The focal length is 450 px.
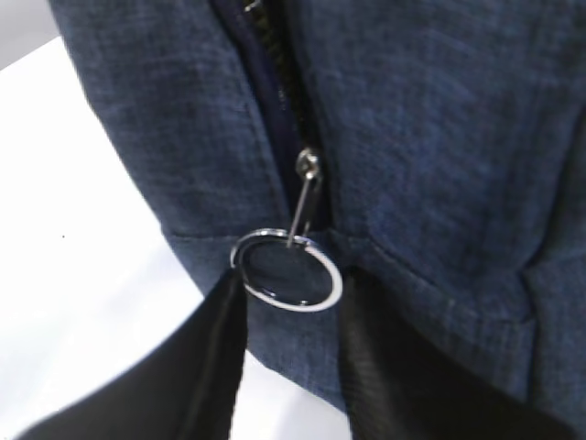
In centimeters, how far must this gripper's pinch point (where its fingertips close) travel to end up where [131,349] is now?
13.4

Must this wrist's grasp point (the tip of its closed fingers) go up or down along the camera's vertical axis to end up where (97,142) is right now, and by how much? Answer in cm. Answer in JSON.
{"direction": "up", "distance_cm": 7.8}

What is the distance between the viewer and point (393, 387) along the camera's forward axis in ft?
0.225

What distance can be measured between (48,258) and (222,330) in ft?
0.808

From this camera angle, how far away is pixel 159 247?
267 millimetres

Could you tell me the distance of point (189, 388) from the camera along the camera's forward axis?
0.067 m

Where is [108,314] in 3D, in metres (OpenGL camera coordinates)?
(-0.099, -0.059, -0.240)

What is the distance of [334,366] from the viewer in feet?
0.457

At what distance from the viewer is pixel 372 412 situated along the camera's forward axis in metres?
0.082

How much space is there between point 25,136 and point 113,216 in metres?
0.206

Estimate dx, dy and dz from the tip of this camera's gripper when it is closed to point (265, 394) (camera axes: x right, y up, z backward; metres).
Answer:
(-0.011, -0.052, -0.063)

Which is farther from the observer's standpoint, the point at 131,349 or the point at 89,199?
the point at 89,199

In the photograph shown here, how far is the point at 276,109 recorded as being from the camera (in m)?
0.091

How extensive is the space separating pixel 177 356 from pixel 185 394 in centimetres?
1.3

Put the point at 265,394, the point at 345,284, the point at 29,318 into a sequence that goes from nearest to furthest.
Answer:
the point at 345,284, the point at 265,394, the point at 29,318

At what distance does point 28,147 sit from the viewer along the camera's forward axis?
41.4cm

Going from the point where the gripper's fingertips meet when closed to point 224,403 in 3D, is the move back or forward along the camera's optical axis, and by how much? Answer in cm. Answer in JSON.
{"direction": "back", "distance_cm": 3.2}

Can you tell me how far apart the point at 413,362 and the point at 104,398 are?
0.158 feet

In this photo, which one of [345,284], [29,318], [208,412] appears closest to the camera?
[208,412]

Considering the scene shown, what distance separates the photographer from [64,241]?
29.6 centimetres

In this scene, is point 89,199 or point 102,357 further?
point 89,199

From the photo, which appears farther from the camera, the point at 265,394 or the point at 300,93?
the point at 265,394

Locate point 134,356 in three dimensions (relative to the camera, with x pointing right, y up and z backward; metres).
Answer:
(-0.077, -0.073, -0.217)

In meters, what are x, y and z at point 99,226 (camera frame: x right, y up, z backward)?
(-0.129, -0.015, -0.297)

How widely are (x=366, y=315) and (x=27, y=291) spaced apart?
253mm

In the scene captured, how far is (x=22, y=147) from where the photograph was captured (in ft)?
1.369
